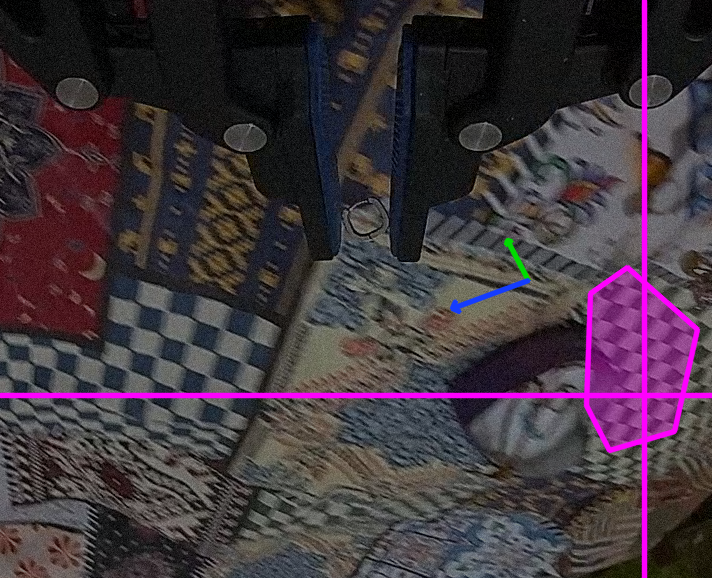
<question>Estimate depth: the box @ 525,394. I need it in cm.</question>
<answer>Approximately 31.4 centimetres.</answer>
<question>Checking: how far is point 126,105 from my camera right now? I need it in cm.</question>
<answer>Approximately 18.7 centimetres.</answer>
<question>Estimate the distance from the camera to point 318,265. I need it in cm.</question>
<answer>Approximately 23.7 centimetres.</answer>
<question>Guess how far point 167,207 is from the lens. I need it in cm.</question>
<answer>Approximately 22.7 centimetres.</answer>
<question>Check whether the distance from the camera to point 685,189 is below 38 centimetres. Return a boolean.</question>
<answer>True</answer>
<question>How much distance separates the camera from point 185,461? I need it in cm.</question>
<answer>Approximately 36.7 centimetres.</answer>
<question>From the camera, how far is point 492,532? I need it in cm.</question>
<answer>Approximately 53.5 centimetres.</answer>
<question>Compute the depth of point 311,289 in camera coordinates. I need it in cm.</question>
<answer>Approximately 24.6 centimetres.</answer>
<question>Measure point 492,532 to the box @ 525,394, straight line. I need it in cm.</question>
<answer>Approximately 30.0 centimetres.</answer>
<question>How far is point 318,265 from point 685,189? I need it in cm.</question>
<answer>Approximately 17.1 centimetres.</answer>
